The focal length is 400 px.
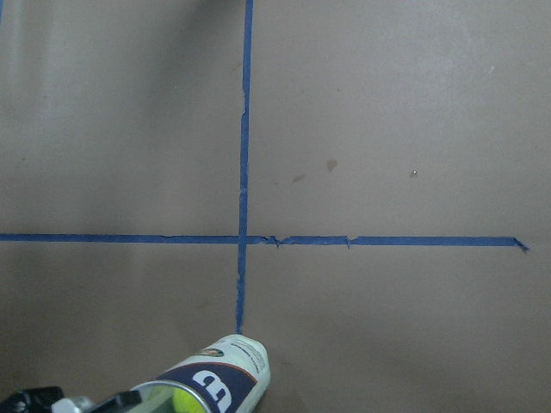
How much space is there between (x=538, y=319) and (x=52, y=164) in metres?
0.627

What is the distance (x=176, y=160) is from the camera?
51.9 centimetres

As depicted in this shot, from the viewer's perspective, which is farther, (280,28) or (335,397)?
(280,28)

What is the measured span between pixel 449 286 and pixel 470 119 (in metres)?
0.194

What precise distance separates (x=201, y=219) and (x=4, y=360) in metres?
0.320

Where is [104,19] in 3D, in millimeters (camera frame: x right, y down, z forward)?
(-249, -270, 575)

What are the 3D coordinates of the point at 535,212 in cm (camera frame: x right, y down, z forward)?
(28.2, 0.8, 43.3)

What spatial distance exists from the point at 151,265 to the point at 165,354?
0.359ft

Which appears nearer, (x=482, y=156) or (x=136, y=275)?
(x=482, y=156)

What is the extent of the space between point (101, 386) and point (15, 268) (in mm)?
200

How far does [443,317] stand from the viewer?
1.418ft

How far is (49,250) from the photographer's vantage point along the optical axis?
53.1 centimetres

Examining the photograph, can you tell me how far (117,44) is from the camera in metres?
0.564

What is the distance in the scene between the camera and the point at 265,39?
20.64 inches

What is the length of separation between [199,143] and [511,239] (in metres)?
0.385

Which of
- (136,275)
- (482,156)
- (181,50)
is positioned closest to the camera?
(482,156)

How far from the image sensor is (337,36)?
0.507 meters

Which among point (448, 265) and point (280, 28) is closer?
point (448, 265)

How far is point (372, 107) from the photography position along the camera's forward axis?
484 mm

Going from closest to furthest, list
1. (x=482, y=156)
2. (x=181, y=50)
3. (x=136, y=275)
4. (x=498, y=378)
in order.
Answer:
(x=498, y=378), (x=482, y=156), (x=136, y=275), (x=181, y=50)

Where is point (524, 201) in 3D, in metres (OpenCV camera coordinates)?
(0.273, -0.004, 0.437)

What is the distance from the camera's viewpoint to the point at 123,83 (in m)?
0.552

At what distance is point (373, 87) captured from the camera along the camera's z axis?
488mm
